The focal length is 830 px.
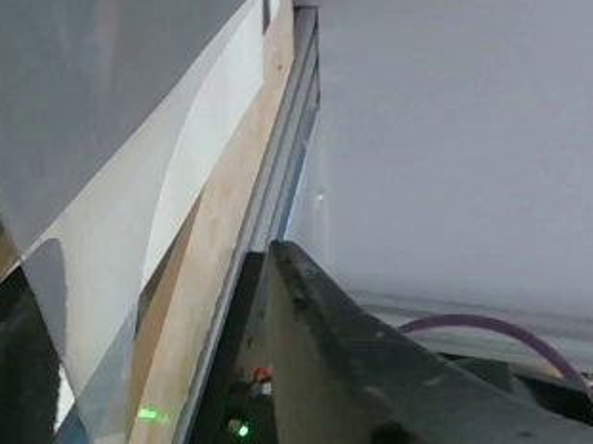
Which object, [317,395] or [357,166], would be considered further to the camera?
[357,166]

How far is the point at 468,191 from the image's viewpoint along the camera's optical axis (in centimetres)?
65.6

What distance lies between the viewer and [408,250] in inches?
28.01

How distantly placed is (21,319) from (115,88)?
4.89 inches

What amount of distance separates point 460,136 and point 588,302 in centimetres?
19.8

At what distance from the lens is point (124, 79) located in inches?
8.66

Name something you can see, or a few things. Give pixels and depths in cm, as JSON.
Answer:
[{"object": "sheet", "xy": [100, 383], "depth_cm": 23.0}]

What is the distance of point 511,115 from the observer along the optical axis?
23.66 inches

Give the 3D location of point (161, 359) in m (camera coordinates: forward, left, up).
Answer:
(0.288, 0.048, -0.048)

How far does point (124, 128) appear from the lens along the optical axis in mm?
224

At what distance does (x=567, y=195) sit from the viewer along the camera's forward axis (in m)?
0.643

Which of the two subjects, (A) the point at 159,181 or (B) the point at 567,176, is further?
(B) the point at 567,176

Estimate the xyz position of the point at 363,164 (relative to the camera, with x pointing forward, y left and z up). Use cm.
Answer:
(65.4, -4.9, 4.5)

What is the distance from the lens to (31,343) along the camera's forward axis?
0.102 metres

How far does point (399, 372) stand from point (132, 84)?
0.157 m

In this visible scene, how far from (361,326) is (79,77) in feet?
0.376

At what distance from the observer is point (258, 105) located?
417 millimetres
